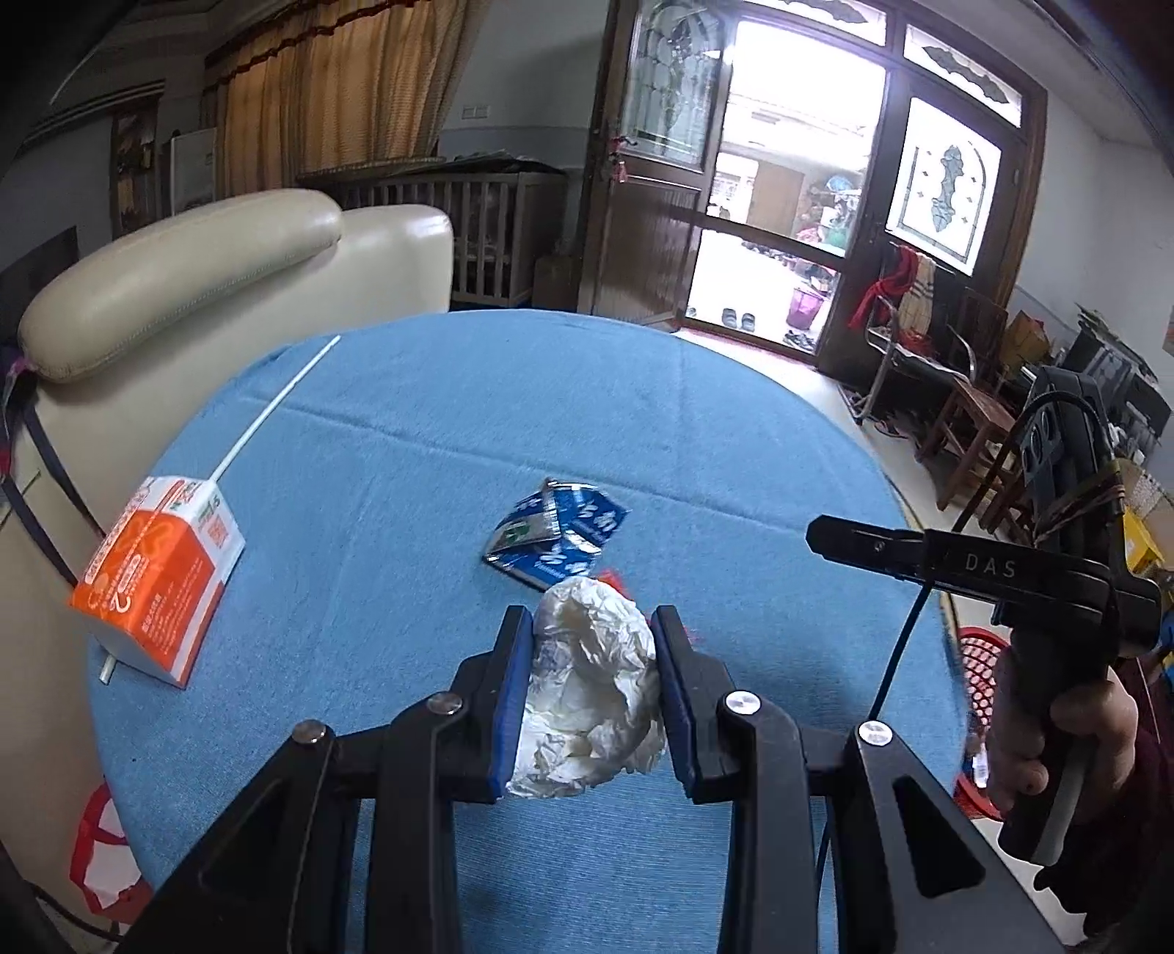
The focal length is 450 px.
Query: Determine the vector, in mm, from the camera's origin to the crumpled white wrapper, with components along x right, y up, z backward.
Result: (2, -43, -98)
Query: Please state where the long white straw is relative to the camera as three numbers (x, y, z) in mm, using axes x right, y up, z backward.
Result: (-370, 114, -429)
